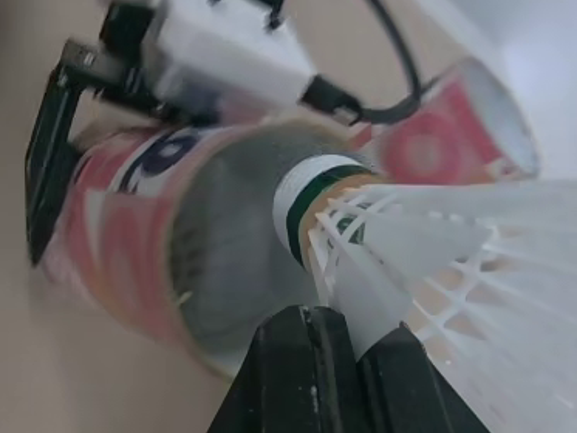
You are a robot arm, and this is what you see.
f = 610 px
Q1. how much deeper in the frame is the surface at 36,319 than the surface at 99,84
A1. 3.3 cm

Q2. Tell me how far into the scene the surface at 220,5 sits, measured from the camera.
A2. 18.5 cm

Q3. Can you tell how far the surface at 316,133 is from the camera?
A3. 16.5 cm

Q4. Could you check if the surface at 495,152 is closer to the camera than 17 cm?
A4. nope

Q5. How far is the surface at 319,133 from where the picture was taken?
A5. 16.6 cm

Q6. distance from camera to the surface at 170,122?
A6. 20.3 cm

